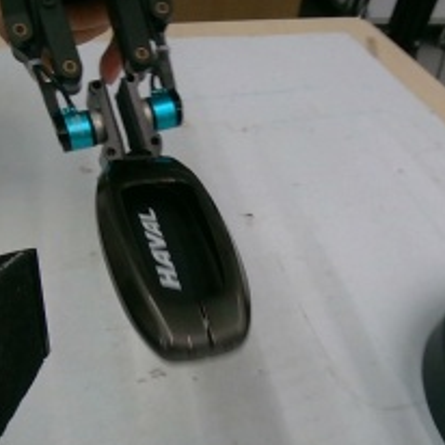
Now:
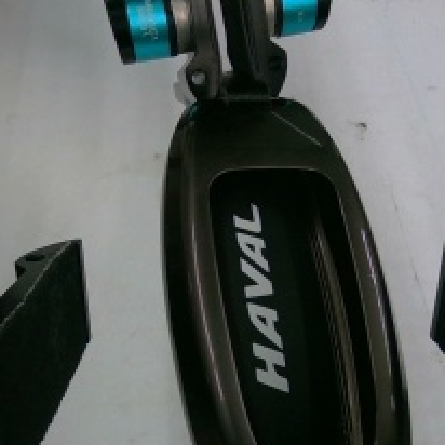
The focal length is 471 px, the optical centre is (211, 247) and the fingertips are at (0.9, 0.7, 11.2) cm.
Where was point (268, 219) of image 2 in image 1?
[160, 215]
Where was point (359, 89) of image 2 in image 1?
[244, 190]
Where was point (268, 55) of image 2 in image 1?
[150, 137]
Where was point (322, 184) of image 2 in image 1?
[188, 193]
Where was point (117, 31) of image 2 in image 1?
[59, 134]
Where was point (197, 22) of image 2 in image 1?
[107, 124]
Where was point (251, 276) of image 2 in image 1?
[152, 238]
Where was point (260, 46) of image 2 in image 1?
[145, 133]
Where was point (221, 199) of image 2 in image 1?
[130, 205]
